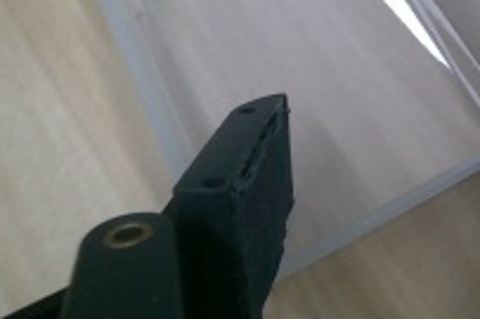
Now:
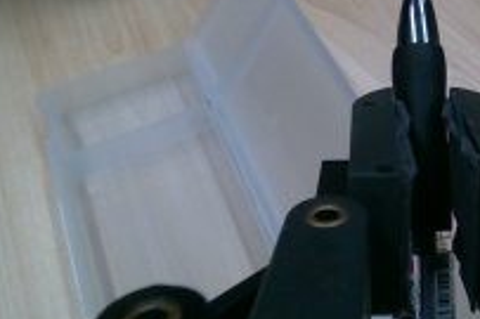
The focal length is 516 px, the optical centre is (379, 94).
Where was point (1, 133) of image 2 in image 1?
out of view
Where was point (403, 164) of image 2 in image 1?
on the gripper
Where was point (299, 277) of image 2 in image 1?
on the gripper
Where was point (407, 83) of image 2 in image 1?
moved
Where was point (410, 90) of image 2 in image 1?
moved
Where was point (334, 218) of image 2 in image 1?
on the gripper
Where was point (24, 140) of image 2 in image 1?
out of view
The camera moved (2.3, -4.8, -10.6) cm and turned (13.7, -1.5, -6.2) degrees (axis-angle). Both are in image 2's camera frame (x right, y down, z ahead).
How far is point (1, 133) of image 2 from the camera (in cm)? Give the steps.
In image 1: out of view, so can't triangulate
Estimated depth ≈ 24.9 cm
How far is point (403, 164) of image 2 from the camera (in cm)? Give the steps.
In image 1: it moves with the camera, so can't triangulate
Estimated depth ≈ 7.8 cm
